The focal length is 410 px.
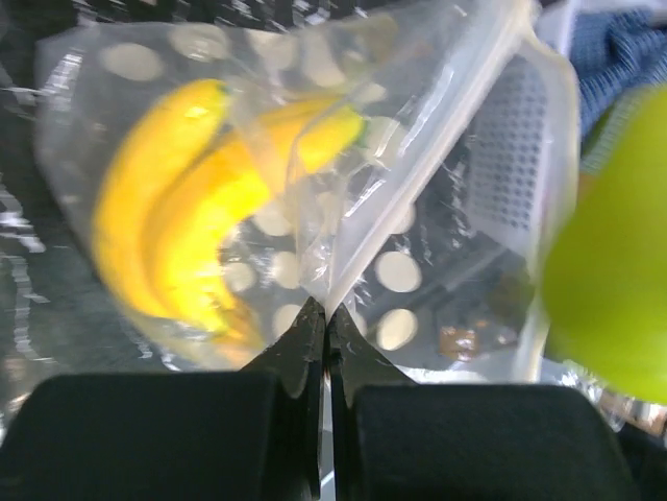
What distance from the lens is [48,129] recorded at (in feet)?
0.739

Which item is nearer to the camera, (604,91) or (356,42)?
(356,42)

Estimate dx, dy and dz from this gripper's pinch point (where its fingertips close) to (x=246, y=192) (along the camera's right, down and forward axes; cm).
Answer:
(-4.9, -5.4, 8.2)

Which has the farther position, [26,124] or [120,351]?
[120,351]

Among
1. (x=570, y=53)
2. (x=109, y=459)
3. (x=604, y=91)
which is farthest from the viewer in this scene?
(x=570, y=53)

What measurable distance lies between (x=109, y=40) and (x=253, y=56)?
3.54 inches

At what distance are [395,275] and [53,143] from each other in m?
0.312

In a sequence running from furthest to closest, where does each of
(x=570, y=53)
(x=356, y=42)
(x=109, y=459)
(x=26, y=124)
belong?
(x=570, y=53)
(x=356, y=42)
(x=26, y=124)
(x=109, y=459)

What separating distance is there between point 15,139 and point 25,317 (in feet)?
0.340

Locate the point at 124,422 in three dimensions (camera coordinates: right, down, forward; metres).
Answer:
(-0.017, 0.013, 0.032)

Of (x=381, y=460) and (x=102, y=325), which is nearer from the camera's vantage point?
(x=381, y=460)

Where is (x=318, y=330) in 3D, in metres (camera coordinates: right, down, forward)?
(-0.005, 0.021, 0.115)

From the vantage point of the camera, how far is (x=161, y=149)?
0.722 ft

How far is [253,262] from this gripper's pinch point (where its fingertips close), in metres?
0.150

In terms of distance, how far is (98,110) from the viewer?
0.237m

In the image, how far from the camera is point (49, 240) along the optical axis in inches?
9.39

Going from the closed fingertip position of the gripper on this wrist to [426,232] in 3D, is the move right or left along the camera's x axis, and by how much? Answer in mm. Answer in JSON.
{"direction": "right", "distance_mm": 101}

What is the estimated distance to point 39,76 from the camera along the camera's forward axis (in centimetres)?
21.7

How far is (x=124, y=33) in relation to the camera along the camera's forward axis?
0.771 ft

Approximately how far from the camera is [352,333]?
0.112 m

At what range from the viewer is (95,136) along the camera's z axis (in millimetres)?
239

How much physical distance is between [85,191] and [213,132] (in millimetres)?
90

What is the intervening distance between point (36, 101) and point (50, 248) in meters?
0.083

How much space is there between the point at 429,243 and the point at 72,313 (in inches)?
13.27

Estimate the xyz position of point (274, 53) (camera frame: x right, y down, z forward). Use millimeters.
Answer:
(-43, -144, 291)

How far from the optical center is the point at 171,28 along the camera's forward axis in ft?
0.816

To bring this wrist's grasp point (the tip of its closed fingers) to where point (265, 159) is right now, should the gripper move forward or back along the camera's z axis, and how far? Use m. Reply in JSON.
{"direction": "forward", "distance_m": 0.087}
